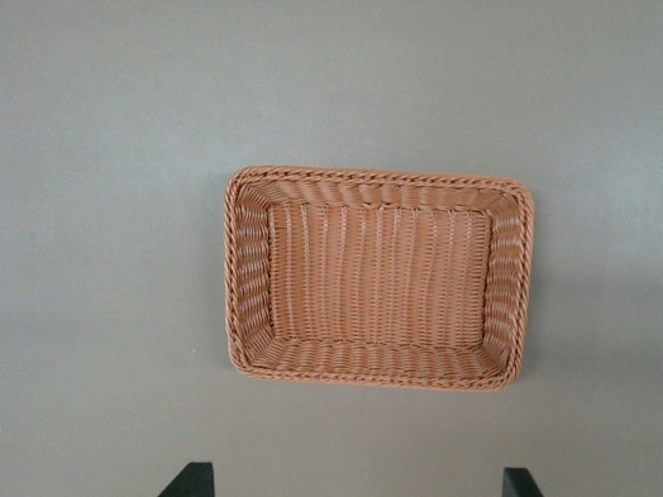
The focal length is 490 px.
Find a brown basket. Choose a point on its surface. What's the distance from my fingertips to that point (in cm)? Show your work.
Where the fingertips would meet: at (359, 494), depth ≈ 16.4 cm
Brown basket: at (370, 277), depth ≈ 61.8 cm
Forward = object depth − fingertip depth = 61.8 − 16.4 = 45.4 cm
Right of the fingertips ≈ -1.5 cm
Down from the fingertips ≈ -10.2 cm
Distance = √(forward² + right² + down²) = √(45.4² + (-1.5)² + (-10.2)²) = 46.6 cm
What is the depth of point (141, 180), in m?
0.601
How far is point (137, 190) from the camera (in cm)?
60.4
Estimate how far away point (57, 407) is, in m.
0.656
